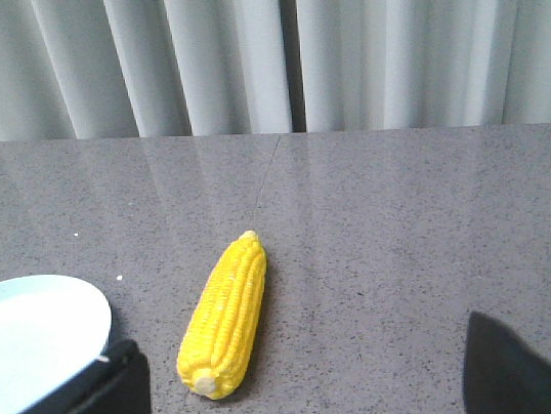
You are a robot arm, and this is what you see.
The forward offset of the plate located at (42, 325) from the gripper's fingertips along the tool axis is 0.282 metres.
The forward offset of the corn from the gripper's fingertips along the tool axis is 0.198 metres.
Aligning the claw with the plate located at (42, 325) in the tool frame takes 0.226 metres left and 0.156 metres down.
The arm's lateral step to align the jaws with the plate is 0.226 metres left.
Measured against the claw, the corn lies left.
